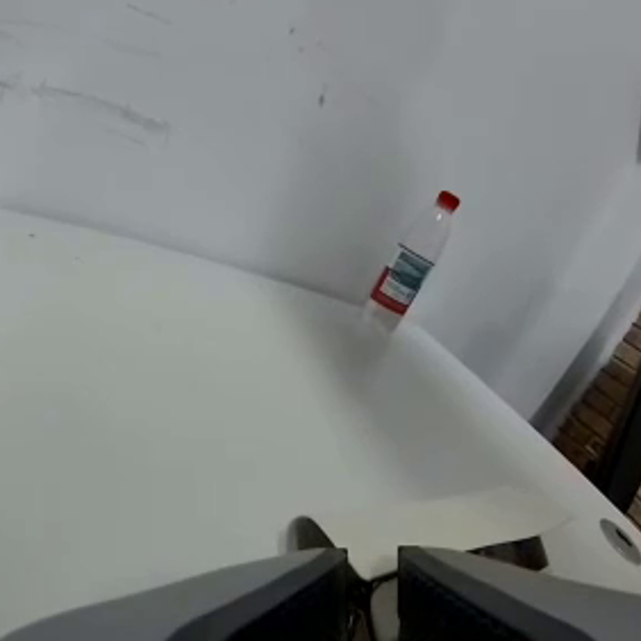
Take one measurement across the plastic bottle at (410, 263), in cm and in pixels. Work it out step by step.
True span ≈ 22.1 cm
Opposite edges: (377, 322), (450, 194)
Span in pixels = sqrt((450 - 377)^2 + (322 - 194)^2) = 147 px
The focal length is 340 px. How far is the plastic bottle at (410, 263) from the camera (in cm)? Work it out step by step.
Depth = focal length * true span / span in pixels = 340 * 22.1 / 147 = 51.1 cm
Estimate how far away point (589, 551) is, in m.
0.27
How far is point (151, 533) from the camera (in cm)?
12.5
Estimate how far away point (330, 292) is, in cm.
56.4
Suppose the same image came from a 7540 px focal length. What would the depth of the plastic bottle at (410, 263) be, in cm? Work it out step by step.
Depth = focal length * true span / span in pixels = 7540 * 22.1 / 147 = 1133.6 cm
